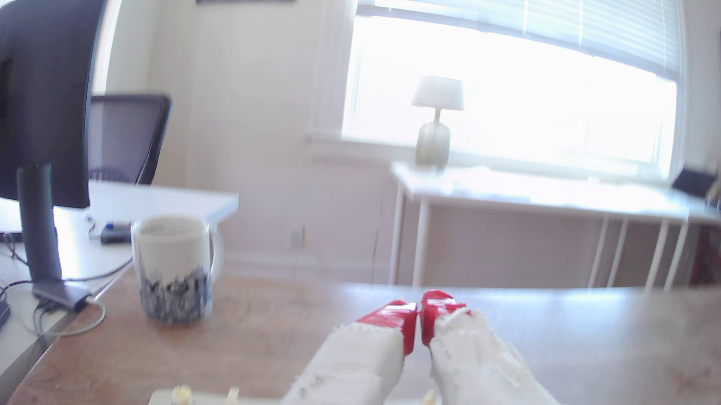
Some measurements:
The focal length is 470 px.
Comparing the point at <159, 244> with the point at <550, 148>, the object at greater depth is the point at <550, 148>.
Between the point at <201, 183> and the point at <85, 375>, the object deeper in the scene is the point at <201, 183>.
The camera is separated from the point at <349, 149> by 2.10 m.
The 3D distance between the point at <159, 244> and the point at <413, 51> comes to 1.84 m.
The point at <461, 230> and the point at <349, 149> are 0.65 m apart.
The point at <461, 230> has a depth from the camera of 2.17 m.
In this image, the depth of the point at <413, 51> is roughly 2.04 m.
The real-world distance between the point at <85, 375> and the point at <201, 183> is approximately 1.93 m.
